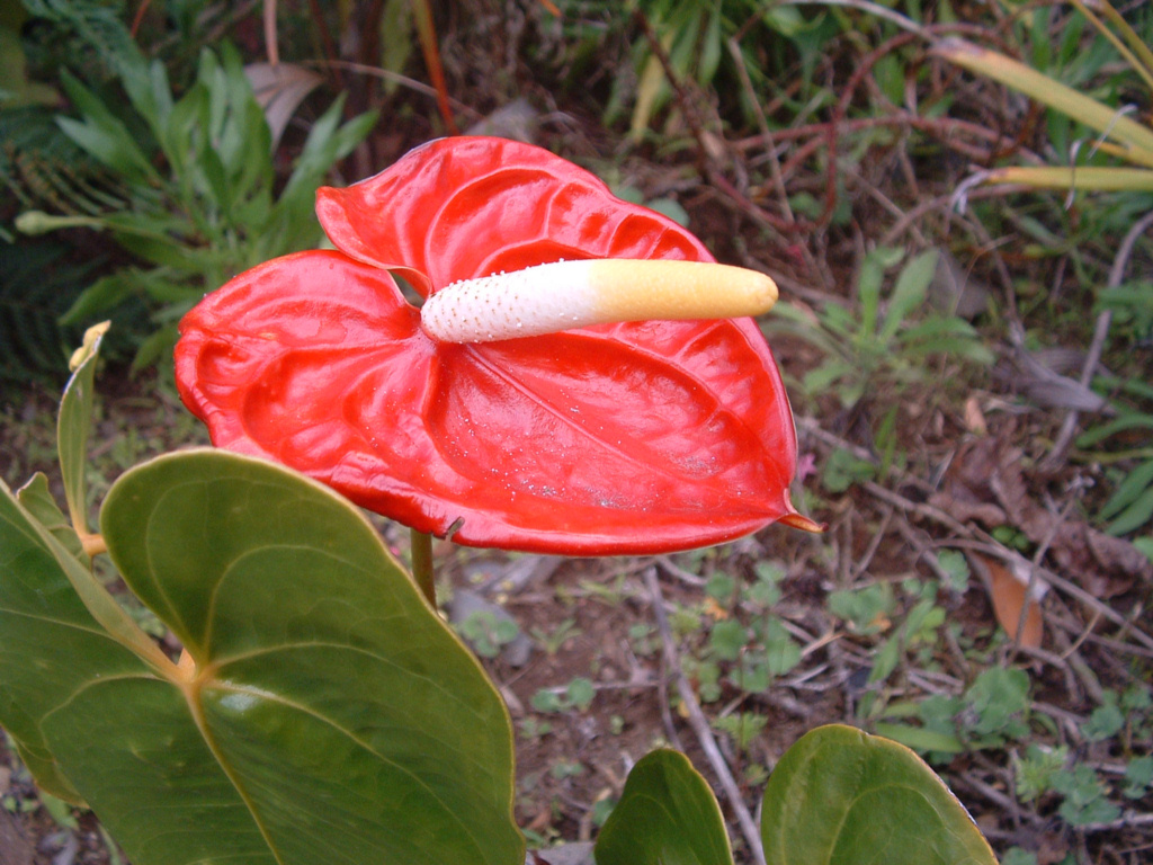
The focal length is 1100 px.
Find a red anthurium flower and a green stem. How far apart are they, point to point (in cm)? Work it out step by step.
Red anthurium flower: pixel (499, 397), depth ≈ 22.9 cm
Green stem: pixel (423, 563), depth ≈ 23.7 cm
Gap across the image ≈ 3.9 cm
Depth gap = 23.7 - 22.9 = 0.8 cm
Total distance = √(gap across the image² + depth gap²) = √(3.9² + 0.8²) = 4.0 cm
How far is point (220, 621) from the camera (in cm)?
19.2
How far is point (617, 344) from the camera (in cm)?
23.5
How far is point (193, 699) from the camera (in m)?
0.201
